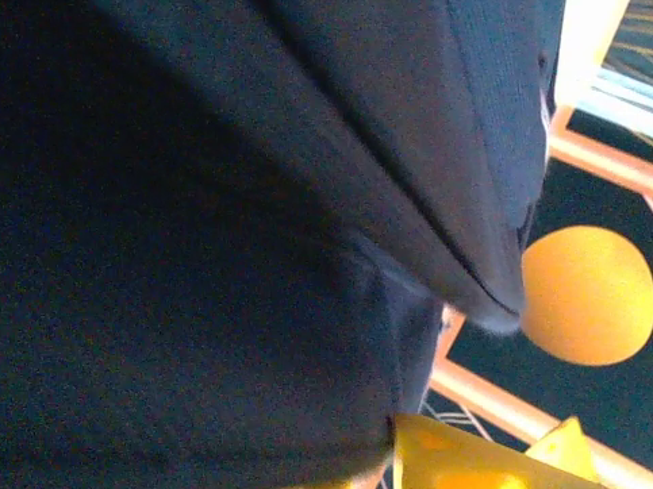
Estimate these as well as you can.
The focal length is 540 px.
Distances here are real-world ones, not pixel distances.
Between pixel (568, 341) and pixel (437, 436), the distance is twenty-six inches.
Measured from the camera, the closer of pixel (586, 108) and pixel (437, 436) is pixel (437, 436).
In camera coordinates, pixel (591, 120) has a depth of twenty-eight inches.
From the lens, pixel (556, 143) is about twenty-eight inches away.
From the viewpoint of this photo, pixel (568, 341) is twenty-six inches away.
